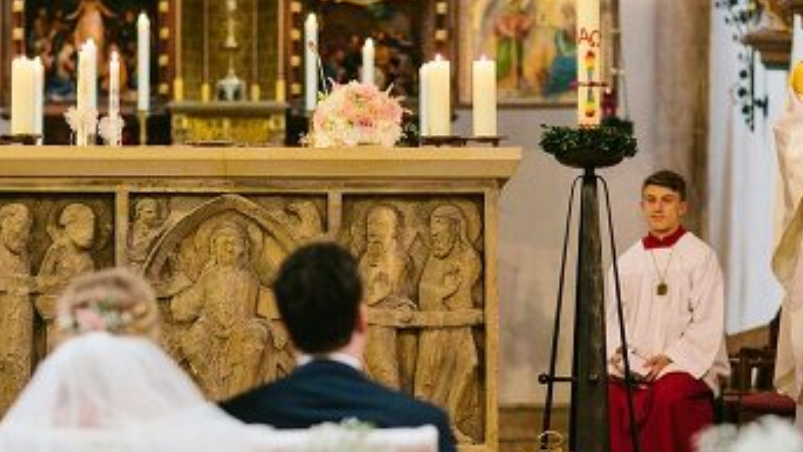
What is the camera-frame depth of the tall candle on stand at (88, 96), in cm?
1146.1
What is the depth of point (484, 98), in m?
10.938
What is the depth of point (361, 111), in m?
10.969
